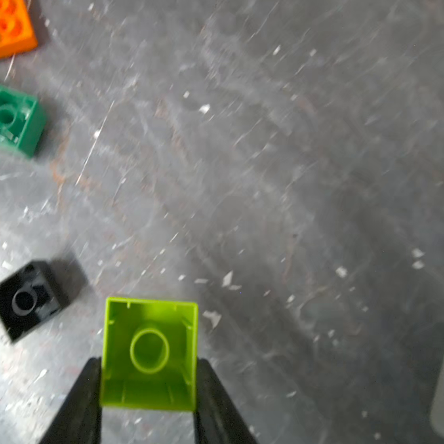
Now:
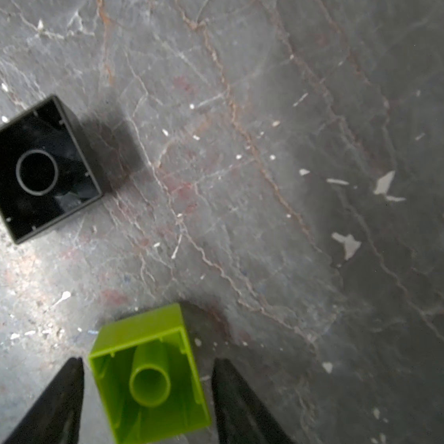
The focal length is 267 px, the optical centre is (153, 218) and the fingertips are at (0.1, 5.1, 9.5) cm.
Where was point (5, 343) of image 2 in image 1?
[2, 414]
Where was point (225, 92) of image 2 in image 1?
[132, 237]
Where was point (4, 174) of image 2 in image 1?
[5, 303]
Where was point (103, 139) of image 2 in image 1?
[63, 271]
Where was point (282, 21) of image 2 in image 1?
[159, 197]
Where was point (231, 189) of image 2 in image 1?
[141, 292]
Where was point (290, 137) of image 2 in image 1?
[171, 258]
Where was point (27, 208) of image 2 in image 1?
[19, 321]
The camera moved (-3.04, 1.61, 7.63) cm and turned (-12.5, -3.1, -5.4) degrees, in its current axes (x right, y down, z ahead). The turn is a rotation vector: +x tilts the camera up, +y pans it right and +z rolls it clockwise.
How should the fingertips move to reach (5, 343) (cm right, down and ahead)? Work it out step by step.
Match in image 1: (2, 414)
Lens distortion: small, but non-square pixels can throw off triangulation
Depth ≈ 10.8 cm
Right of the camera ≈ -6.0 cm
Down from the camera ≈ 4.7 cm
Offset = (right, down, depth) - fingertips = (-6.0, 4.7, 10.8) - (0.1, 5.1, 9.5) = (-6.1, -0.4, 1.3) cm
Between the fingers? no
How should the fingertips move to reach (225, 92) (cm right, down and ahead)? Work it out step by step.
Match in image 1: (132, 237)
Lens distortion: small, but non-square pixels can throw off triangulation
Depth ≈ 9.9 cm
Right of the camera ≈ 2.7 cm
Down from the camera ≈ -4.3 cm
Offset = (right, down, depth) - fingertips = (2.7, -4.3, 9.9) - (0.1, 5.1, 9.5) = (2.6, -9.4, 0.4) cm
Between the fingers? no
